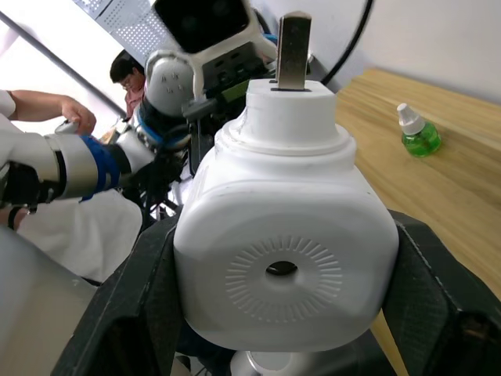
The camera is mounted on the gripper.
At its longest, the bottle at [421, 141] measures roughly 83 mm.
Lengthwise, the white screw cap at [411, 123] comes in at around 44 mm.
Looking through the camera, the white screw cap at [411, 123] is about 422 mm away.
